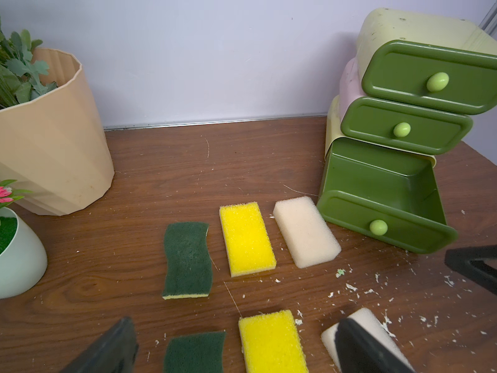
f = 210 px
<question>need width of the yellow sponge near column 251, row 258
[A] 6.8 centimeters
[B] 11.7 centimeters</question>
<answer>A</answer>
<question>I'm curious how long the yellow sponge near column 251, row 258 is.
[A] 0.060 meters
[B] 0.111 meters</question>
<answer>B</answer>
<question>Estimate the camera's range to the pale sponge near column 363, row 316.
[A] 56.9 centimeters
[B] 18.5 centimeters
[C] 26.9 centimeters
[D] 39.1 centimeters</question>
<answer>C</answer>
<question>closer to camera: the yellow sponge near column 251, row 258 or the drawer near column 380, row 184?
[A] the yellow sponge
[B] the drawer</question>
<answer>A</answer>
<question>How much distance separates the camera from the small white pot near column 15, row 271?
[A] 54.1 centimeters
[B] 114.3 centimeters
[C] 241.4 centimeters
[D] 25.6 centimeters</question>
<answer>D</answer>
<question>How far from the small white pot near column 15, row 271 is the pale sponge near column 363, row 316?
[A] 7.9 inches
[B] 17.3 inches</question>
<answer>B</answer>
